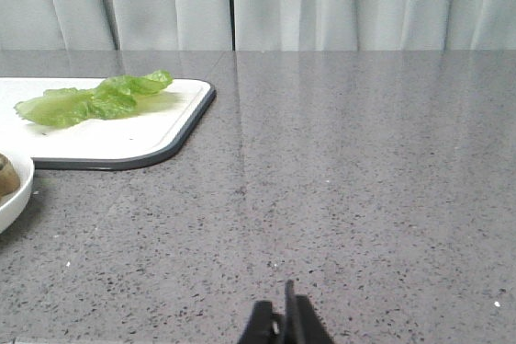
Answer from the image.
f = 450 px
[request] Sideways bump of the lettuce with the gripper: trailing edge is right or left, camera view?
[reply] Right.
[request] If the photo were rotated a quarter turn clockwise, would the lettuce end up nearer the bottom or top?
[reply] Top.
